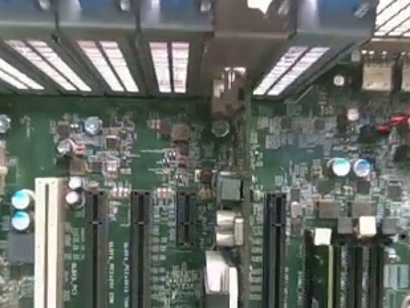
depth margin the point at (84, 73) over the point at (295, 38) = 5.2cm.
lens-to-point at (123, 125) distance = 24.4cm.
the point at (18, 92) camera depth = 23.7cm.
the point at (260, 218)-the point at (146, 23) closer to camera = The point at (146, 23).
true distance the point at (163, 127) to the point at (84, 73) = 5.8cm.
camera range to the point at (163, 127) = 24.4cm.
